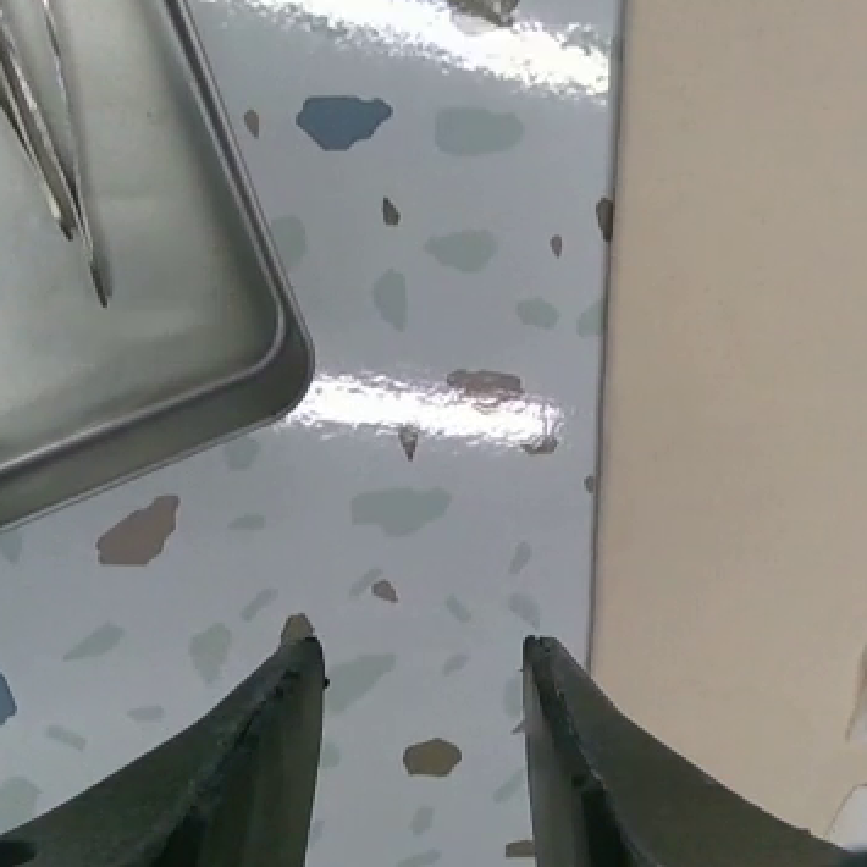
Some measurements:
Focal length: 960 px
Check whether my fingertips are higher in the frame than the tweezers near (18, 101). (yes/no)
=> No
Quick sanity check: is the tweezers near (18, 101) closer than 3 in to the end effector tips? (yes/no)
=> No
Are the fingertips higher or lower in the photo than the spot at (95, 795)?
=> Higher
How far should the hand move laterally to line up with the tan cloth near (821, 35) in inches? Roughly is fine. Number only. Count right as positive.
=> +4
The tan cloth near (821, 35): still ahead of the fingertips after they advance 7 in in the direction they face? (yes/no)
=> No
